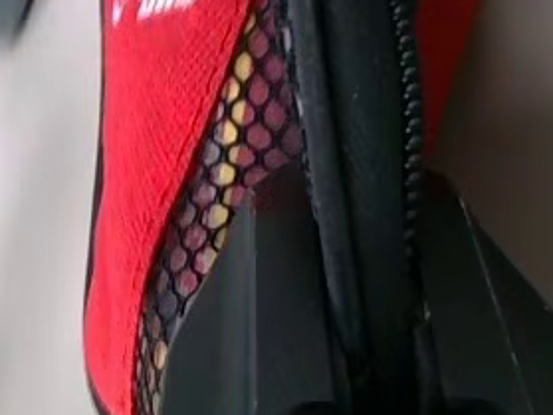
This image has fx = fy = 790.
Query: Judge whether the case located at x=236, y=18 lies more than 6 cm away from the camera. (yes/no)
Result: yes
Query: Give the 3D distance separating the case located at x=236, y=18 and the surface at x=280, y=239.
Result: about 4.2 cm
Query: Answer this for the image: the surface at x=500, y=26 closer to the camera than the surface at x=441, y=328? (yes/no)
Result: no
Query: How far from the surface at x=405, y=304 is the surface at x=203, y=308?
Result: about 1.7 cm
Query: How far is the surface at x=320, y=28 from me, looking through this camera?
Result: about 7.2 cm
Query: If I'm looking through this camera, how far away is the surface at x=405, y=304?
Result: about 6.9 cm
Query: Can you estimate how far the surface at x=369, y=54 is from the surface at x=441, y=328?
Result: about 2.5 cm
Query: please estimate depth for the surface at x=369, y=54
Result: about 7.1 cm
